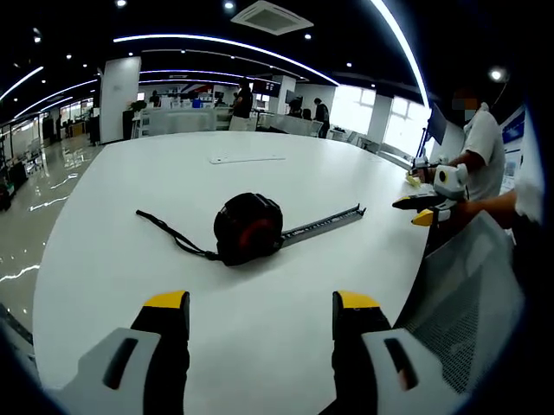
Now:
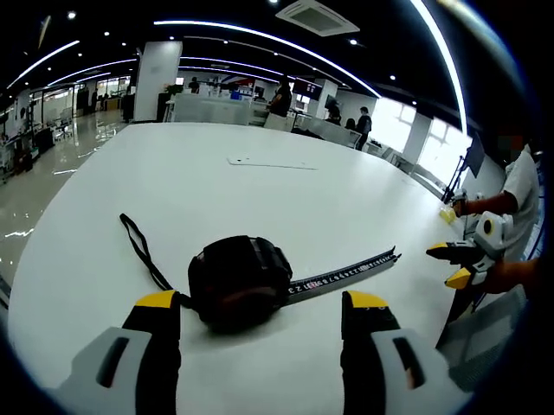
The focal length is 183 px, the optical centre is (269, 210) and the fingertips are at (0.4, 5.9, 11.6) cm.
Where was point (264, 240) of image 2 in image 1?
[261, 195]
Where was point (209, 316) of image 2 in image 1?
[230, 256]
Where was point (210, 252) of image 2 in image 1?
[230, 205]
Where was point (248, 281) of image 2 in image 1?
[257, 218]
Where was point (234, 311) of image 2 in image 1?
[248, 247]
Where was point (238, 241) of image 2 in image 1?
[246, 196]
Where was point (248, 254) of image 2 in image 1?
[254, 202]
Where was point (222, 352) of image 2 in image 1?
[238, 286]
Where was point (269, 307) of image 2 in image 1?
[272, 244]
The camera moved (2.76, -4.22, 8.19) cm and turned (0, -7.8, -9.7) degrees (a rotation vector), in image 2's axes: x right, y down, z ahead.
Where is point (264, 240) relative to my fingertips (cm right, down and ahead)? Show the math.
In image 1: (261, 195)
Lens distortion: small
Corrected for the turn = (261, 195) rotated by (0, 7.8, 9.7) degrees = (289, 196)
Shift in y = 196 − 240 = -44 px
Pixels from centre = 196 − 210 = -14 px
Depth = (focal length × move down − pixels from centre × move ahead) / shift = (183 × (-4.22) − (-14) × 8.19) / (-44) = (-772.26 − (-114.66)) / (-44) = -657.6 / (-44) = 14.9 cm
Right of the camera = (x − centre x) × depth / focal length = (264 − 269) × 14.9 / 183 = -0.4 cm
Down from the camera = (y − centre y) × depth / focal length = (240 − 210) × 14.9 / 183 = 2.4 cm
From the fingertips = (right, down, depth) − fingertips = (-0.4, 2.4, 14.9) − (0.4, 5.9, 11.6) = (-0.8, -3.5, 3.3) cm
Between the fingers? no
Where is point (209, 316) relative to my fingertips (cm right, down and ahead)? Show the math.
In image 1: (230, 256)
Lens distortion: too large to triangulate
Estimated depth ≈ 12.9 cm
Right of the camera ≈ -5.1 cm
Down from the camera ≈ 8.9 cm
From the fingertips = (right, down, depth) − fingertips = (-5.1, 8.9, 12.9) − (0.4, 5.9, 11.6) = (-5.5, 3.0, 1.3) cm
Between the fingers? no
